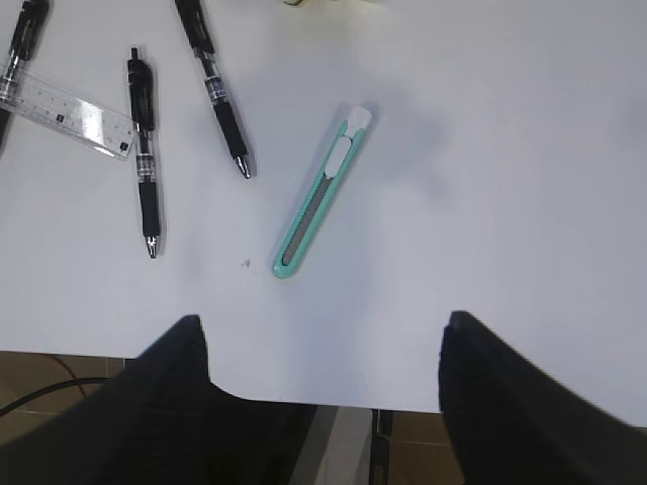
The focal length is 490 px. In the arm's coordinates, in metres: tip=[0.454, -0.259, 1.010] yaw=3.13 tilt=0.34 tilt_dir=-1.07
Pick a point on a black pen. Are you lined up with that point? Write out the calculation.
Black pen: pixel (7, 83)
Spot straight below the gripper: (369, 218)
Gap right in the image ≈ -0.265 m
Gap up in the image ≈ 0.094 m
Image right, in the arm's axes = (cos(yaw), sin(yaw)) = (cos(3.13), sin(3.13)) = (-1.000, 0.012)
Image up, in the arm's axes = (-sin(yaw), cos(yaw)) = (-0.012, -1.000)
Move = gap right × image right + gap up × image up = -0.265 × (-1.000, 0.012) + 0.094 × (-0.012, -1.000) = (0.264, -0.097) m
Goal = tip + move = (0.454, -0.259) + (0.264, -0.097) = (0.718, -0.356) m
Length of the move = √(0.264² + (-0.097)²) = 0.281 m
Lined up (within 0.02 m)? 0.281 ≥ 0.02, so no
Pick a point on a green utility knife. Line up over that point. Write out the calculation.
Green utility knife: pixel (351, 133)
Spot straight below the gripper: (369, 218)
Gap right in the image ≈ -0.013 m
Gap up in the image ≈ 0.056 m
Image right, in the arm's axes = (cos(yaw), sin(yaw)) = (cos(3.13), sin(3.13)) = (-1.000, 0.012)
Image up, in the arm's axes = (-sin(yaw), cos(yaw)) = (-0.012, -1.000)
Move = gap right × image right + gap up × image up = -0.013 × (-1.000, 0.012) + 0.056 × (-0.012, -1.000) = (0.012, -0.056) m
Goal = tip + move = (0.454, -0.259) + (0.012, -0.056) = (0.466, -0.315) m
Length of the move = √(0.012² + (-0.056)²) = 0.057 m
Lined up already (within 0.02 m)? 0.057 ≥ 0.02, so no
